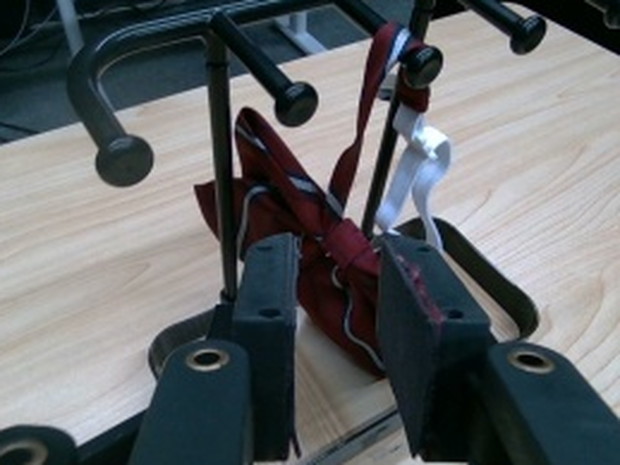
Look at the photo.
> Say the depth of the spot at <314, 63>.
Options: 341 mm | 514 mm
514 mm
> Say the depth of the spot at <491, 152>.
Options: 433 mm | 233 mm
433 mm
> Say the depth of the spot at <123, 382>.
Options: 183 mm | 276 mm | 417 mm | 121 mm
276 mm
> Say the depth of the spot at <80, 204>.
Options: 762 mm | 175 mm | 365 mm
365 mm
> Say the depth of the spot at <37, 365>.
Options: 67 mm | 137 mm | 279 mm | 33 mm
279 mm
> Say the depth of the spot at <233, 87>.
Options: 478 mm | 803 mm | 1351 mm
478 mm
